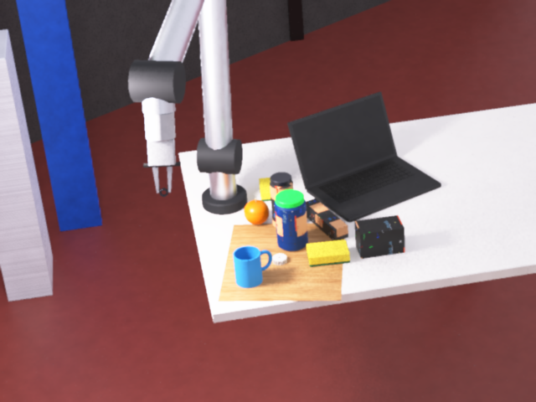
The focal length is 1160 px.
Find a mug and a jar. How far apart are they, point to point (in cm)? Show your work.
Mug: at (249, 265), depth ≈ 292.6 cm
Jar: at (291, 220), depth ≈ 303.8 cm
Offset across the image ≈ 15.4 cm
Depth offset = 303.8 - 292.6 = 11.2 cm
Total distance = sqrt(offset across the image^2 + depth offset^2) = sqrt(15.4^2 + 11.2^2) = 19.0 cm
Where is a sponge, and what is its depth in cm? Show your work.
Location: (327, 253)
Edges: (308, 255), (348, 251)
Span in the image = sqrt((348 - 308)^2 + (255 - 251)^2) = 40 px
Real span ≈ 10.7 cm
Depth = focal length * real span / span in the image = 1160 * 10.7 / 40 = 310.3 cm
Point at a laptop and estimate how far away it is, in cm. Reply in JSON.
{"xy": [355, 160], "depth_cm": 342.2}
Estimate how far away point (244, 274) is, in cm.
293.9
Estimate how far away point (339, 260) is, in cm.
301.7
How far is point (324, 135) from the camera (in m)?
3.37
